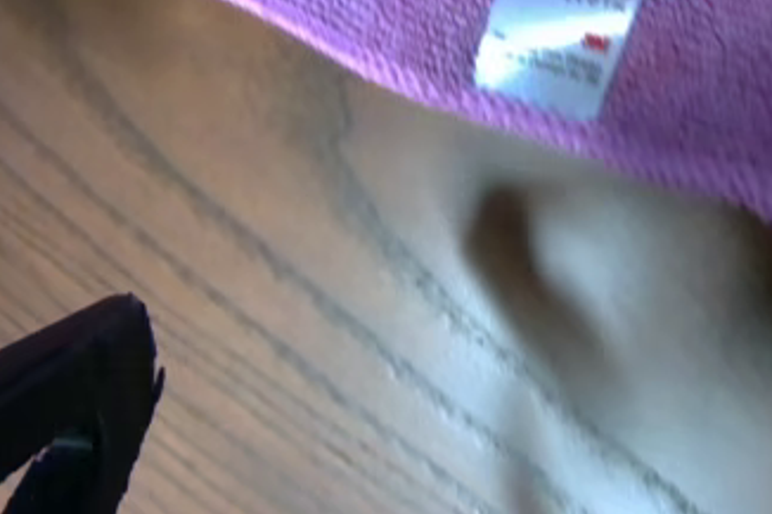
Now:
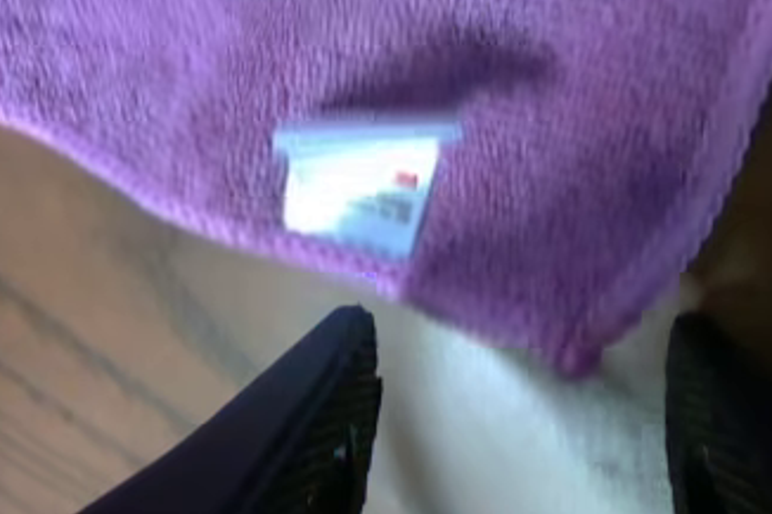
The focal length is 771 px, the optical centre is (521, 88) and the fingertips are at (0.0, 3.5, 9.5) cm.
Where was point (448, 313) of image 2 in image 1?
[650, 168]
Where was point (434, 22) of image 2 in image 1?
out of view
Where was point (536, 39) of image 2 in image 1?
out of view
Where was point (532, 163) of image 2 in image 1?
[725, 27]
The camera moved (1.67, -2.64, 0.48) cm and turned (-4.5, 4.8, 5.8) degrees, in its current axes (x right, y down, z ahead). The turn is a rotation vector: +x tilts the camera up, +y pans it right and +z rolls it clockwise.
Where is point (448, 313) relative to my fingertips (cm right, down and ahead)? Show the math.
Same point in image 1: (650, 168)
Lens distortion: small
With the camera's turn undone = (650, 168) rotated by (4.5, -4.8, -5.8) degrees = (588, 97)
Shift in y = 97 - 313 = -216 px
Pixels from centre = 97 - 88 = 9 px
Depth = (focal length * move down - pixels from centre * move ahead) / shift = (771 * (-2.64) - 9 * 0.48) / (-216) = (-2035.44 - 4.32) / (-216) = -2039.76 / (-216) = 9.4 cm
Right of the camera = (x - centre x) * depth / focal length = (448 - 521) * 9.4 / 771 = -0.9 cm
Down from the camera = (y - centre y) * depth / focal length = (313 - 88) * 9.4 / 771 = 2.7 cm
From the fingertips = (right, down, depth) - fingertips = (-0.9, 2.7, 9.4) - (0.0, 3.5, 9.5) = (-0.9, -0.8, -0.1) cm
Between the fingers? yes
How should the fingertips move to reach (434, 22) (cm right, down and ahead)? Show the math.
Same point in image 1: out of view, so can't triangulate
Estimated depth ≈ 9.7 cm
Right of the camera = (x - centre x) * depth / focal length = (434 - 521) * 9.7 / 771 = -1.1 cm
Down from the camera = (y - centre y) * depth / focal length = (22 - 88) * 9.7 / 771 = -0.8 cm
From the fingertips = (right, down, depth) - fingertips = (-1.1, -0.8, 9.7) - (0.0, 3.5, 9.5) = (-1.1, -4.3, 0.2) cm
Between the fingers? no
